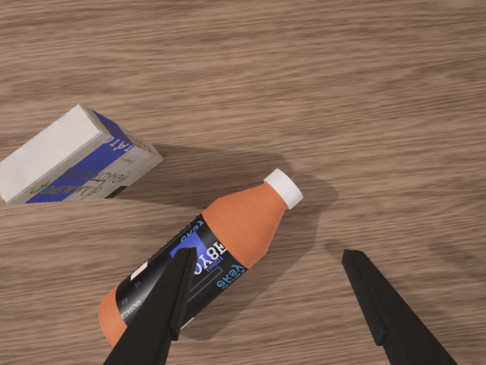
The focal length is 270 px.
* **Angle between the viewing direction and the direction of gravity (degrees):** 3
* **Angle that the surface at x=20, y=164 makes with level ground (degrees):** 0
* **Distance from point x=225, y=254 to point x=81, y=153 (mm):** 101
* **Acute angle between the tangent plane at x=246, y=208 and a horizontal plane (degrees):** 33
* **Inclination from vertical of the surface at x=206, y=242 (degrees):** 70
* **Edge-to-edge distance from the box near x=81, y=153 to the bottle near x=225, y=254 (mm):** 56
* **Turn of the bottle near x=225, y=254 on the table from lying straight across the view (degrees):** 41
